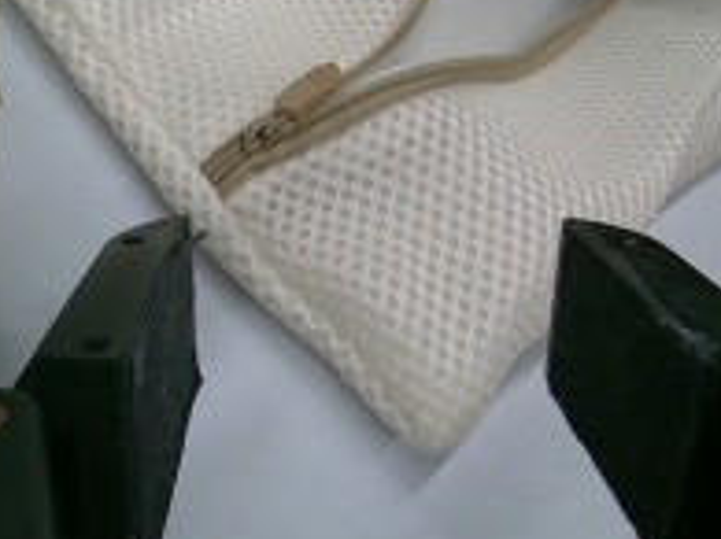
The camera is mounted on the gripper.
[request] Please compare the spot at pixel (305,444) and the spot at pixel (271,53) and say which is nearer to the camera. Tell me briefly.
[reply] The spot at pixel (305,444) sits closer.
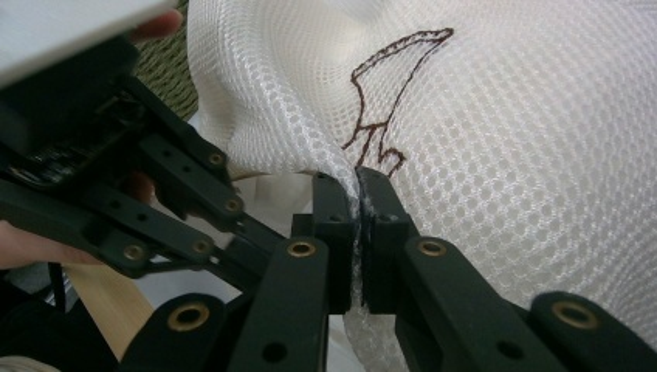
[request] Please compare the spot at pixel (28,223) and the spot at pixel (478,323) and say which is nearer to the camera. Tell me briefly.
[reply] The spot at pixel (478,323) sits closer.
